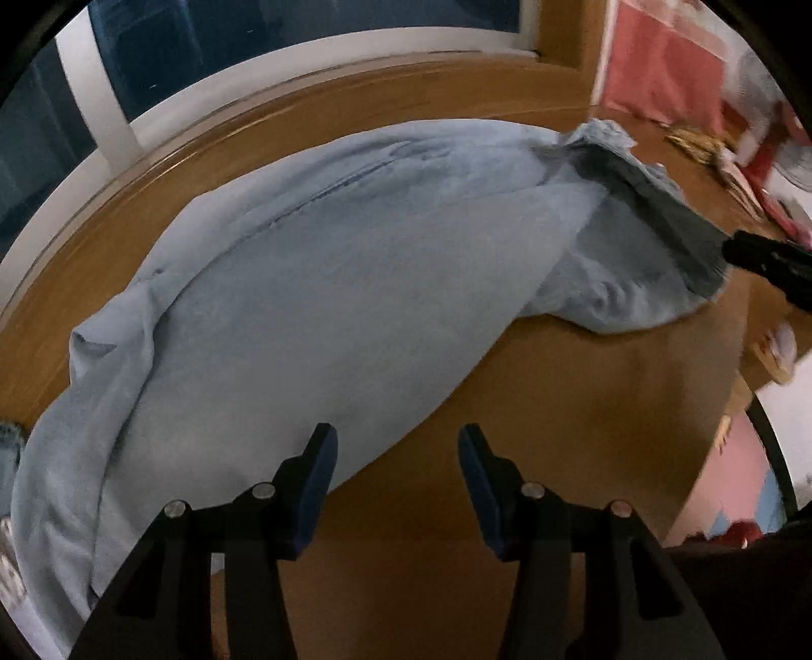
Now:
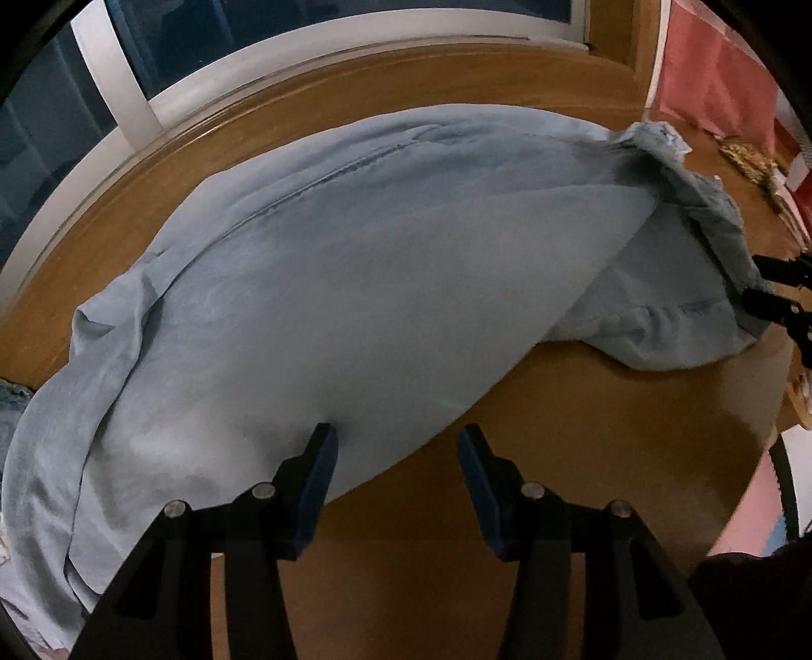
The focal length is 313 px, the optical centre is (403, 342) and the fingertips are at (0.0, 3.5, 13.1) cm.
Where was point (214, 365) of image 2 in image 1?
[224, 372]
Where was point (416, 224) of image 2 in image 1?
[402, 230]
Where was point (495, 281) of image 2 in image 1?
[473, 273]
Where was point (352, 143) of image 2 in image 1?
[333, 161]
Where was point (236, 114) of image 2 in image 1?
[218, 137]
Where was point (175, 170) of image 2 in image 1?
[159, 194]
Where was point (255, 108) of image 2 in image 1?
[236, 131]
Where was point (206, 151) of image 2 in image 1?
[191, 173]
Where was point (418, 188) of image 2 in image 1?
[403, 198]
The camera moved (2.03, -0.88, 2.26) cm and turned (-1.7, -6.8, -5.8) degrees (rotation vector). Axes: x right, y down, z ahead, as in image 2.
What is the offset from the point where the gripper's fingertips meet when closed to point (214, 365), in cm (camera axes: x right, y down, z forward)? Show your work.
In image 1: (224, 372)
Lens distortion: too large to triangulate
Depth by eye ≈ 13.7 cm
Right of the camera ≈ -9.5 cm
Down from the camera ≈ 1.2 cm
From the fingertips = (right, down, depth) − fingertips = (-9.5, 1.2, 13.7) − (0.0, 3.5, 13.1) = (-9.5, -2.3, 0.6) cm
Would the fingertips close on that exact spot? no
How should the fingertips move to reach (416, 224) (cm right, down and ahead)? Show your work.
In image 1: (402, 230)
Lens distortion: small
With the camera's turn undone = (402, 230) rotated by (1.7, 6.8, 5.8) degrees = (452, 221)
Disparity in x = 452 − 416 = 36 px
Pixels from centre = 452 − 403 = 49 px
Depth = (focal length × move right − pixels from centre × move ahead) ÷ disparity = (313 × 2.03 − 49 × 2.26) ÷ 36 = (635.39 − 110.74) ÷ 36 = 524.65 ÷ 36 = 14.6 cm
Right of the camera ≈ 0.7 cm
Down from the camera ≈ -5.8 cm
From the fingertips = (right, down, depth) − fingertips = (0.7, -5.8, 14.6) − (0.0, 3.5, 13.1) = (0.7, -9.3, 1.5) cm
Would the fingertips close on that exact spot? no
